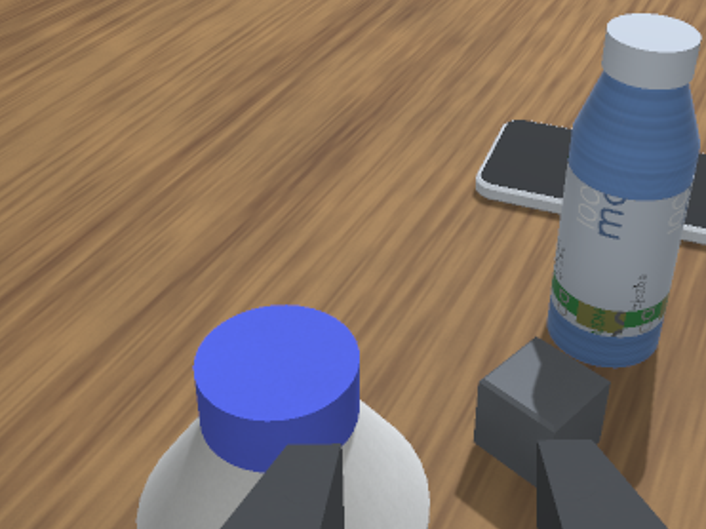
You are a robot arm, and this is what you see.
> In gripper-forward terms, how far away is the bottle at pixel (250, 421) from the tips?
[A] 0.4 centimetres [B] 4.4 centimetres [C] 1.0 centimetres [D] 2.0 centimetres
B
> In the wrist view, how should the gripper be shifted to sit in line with the bottle at pixel (627, 195)?
[A] 6.3 centimetres left; 0.5 centimetres up [B] 6.3 centimetres right; 0.5 centimetres up
B
> How far left or right should I steer the arm to line up with the block at pixel (537, 406)?
[A] 3.2 centimetres left [B] 3.2 centimetres right
B
> The bottle at pixel (250, 421), relative to the gripper: left side or right side?
[A] left [B] right
A
> What's the distance from the claw tips to the spot at (311, 305)?
[A] 26.6 centimetres [B] 13.9 centimetres
A
> how much further forward from the fingertips to the bottle at pixel (627, 195)
[A] 60.8 centimetres [B] 20.0 centimetres [C] 11.5 centimetres [D] 34.9 centimetres
B
> please estimate depth for the block at pixel (537, 406)
[A] 115.7 centimetres [B] 58.8 centimetres [C] 15.2 centimetres [D] 29.9 centimetres
D
